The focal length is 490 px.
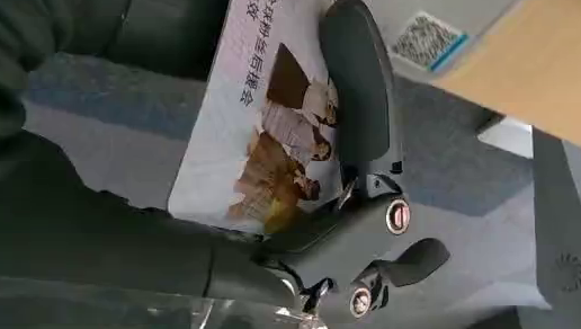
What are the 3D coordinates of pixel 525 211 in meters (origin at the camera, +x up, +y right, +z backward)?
(-0.196, 0.965, -1.903)

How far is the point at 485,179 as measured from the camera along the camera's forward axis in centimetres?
169.5

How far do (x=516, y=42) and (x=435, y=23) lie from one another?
7.2 cm

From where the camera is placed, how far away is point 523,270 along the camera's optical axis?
2.417 metres

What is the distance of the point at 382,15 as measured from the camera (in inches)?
6.35

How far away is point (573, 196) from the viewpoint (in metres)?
1.146

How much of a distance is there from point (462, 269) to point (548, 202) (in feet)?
4.097

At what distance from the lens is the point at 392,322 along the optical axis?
292.3cm

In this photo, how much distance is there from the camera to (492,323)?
2831 millimetres

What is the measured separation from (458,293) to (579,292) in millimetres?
1636

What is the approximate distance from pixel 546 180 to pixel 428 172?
18.43 inches

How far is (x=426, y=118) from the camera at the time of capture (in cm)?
140.5

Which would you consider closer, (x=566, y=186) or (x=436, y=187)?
(x=566, y=186)

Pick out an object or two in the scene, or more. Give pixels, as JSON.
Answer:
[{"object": "card", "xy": [268, 81]}]

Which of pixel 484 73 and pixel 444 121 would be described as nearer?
pixel 484 73

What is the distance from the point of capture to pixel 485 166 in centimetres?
162.2

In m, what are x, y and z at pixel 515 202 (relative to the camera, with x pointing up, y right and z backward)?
(-0.152, 0.887, -1.833)
